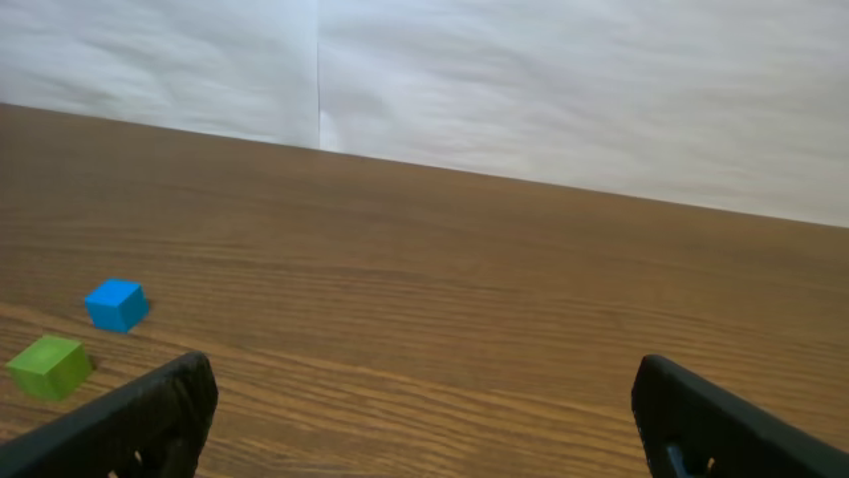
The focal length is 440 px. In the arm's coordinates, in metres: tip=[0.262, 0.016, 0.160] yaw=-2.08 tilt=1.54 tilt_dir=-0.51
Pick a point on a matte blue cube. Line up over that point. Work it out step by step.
Matte blue cube: pixel (116, 303)
Going straight down, the gripper lands: below the image
Gap right in the image ≈ -0.213 m
Gap up in the image ≈ 0.171 m
Image right, in the arm's axes = (cos(yaw), sin(yaw)) = (cos(-2.08), sin(-2.08)) = (-0.487, -0.873)
Image up, in the arm's axes = (-sin(yaw), cos(yaw)) = (0.873, -0.487)
Move = gap right × image right + gap up × image up = -0.213 × (-0.487, -0.873) + 0.171 × (0.873, -0.487) = (0.253, 0.103) m
New position = tip + move = (0.262, 0.016) + (0.253, 0.103) = (0.515, 0.119) m
Distance to move = √(0.253² + 0.103²) = 0.273 m
Lined up before the move (within 0.02 m)? 0.273 ≥ 0.02, so no
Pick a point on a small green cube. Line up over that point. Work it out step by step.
Small green cube: pixel (51, 367)
Going straight down, the gripper lands: below the image
Gap right in the image ≈ -0.214 m
Gap up in the image ≈ 0.110 m
Image right, in the arm's axes = (cos(yaw), sin(yaw)) = (cos(-2.08), sin(-2.08)) = (-0.487, -0.873)
Image up, in the arm's axes = (-sin(yaw), cos(yaw)) = (0.873, -0.487)
Move = gap right × image right + gap up × image up = -0.214 × (-0.487, -0.873) + 0.110 × (0.873, -0.487) = (0.200, 0.133) m
New position = tip + move = (0.262, 0.016) + (0.200, 0.133) = (0.462, 0.149) m
Distance to move = √(0.200² + 0.133²) = 0.240 m
Lined up before the move (within 0.02 m)? 0.240 ≥ 0.02, so no
